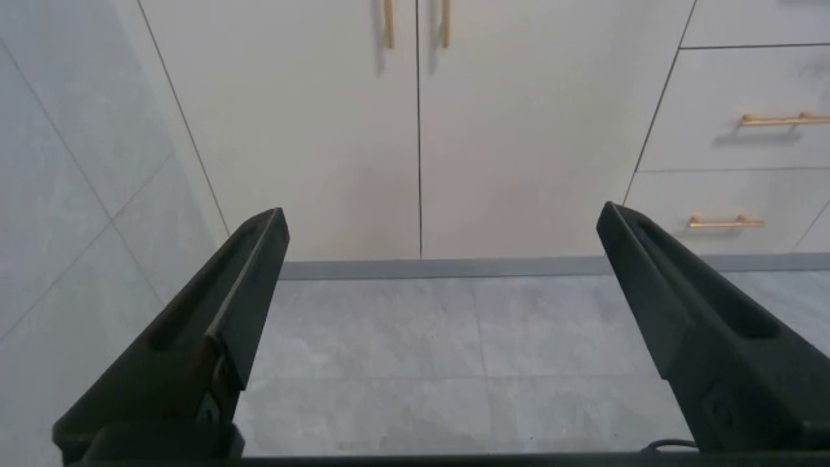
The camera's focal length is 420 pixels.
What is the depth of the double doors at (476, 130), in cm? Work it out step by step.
True size ≈ 81.3 cm
Endpoints: (191, 130), (647, 130)
Apparent size = 647 − 191 = 456 px
Depth = focal length × true size ÷ apparent size = 420 × 81.3 ÷ 456 = 74.9 cm
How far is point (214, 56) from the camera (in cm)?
66.2
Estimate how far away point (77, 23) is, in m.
0.543
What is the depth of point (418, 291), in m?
1.042
